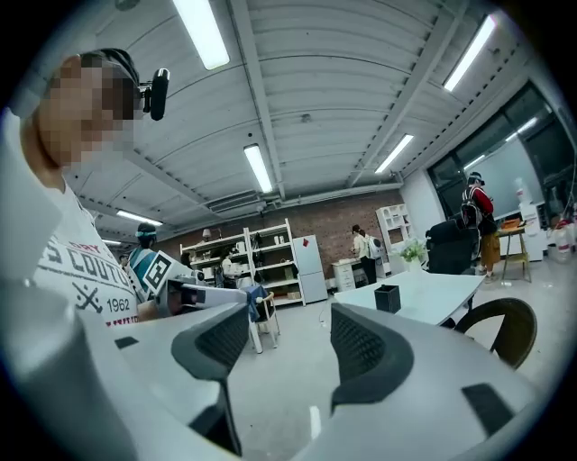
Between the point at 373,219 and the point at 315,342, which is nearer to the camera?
the point at 315,342

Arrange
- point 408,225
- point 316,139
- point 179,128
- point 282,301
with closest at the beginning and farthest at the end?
point 179,128 → point 316,139 → point 282,301 → point 408,225

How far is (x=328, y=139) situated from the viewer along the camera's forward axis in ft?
6.600

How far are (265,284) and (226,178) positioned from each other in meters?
2.435

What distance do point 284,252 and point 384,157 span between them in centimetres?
342.2

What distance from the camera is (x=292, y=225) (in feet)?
12.010

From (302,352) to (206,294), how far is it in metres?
1.697

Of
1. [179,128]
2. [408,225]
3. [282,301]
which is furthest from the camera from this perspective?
[408,225]

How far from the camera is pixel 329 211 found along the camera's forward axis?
368.1cm

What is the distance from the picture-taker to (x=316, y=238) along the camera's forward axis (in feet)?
11.762

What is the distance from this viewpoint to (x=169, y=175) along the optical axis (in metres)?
1.837

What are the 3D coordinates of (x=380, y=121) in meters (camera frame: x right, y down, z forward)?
(1.514, -1.868, 1.612)

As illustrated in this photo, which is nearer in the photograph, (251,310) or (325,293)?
(251,310)

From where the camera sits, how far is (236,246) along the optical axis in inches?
120.23

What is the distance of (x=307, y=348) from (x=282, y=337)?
0.471 m

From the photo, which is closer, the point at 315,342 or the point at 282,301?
the point at 315,342

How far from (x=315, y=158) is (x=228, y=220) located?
9.121 feet

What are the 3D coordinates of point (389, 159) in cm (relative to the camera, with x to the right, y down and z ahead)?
(198.4, -145.9, 213.4)

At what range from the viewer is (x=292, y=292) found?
9.747 feet

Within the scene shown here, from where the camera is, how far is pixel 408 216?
3275 millimetres

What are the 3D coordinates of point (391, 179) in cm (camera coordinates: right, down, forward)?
(340.2, -177.9, 368.6)

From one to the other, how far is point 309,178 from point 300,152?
96.6 cm

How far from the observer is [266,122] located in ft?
4.412
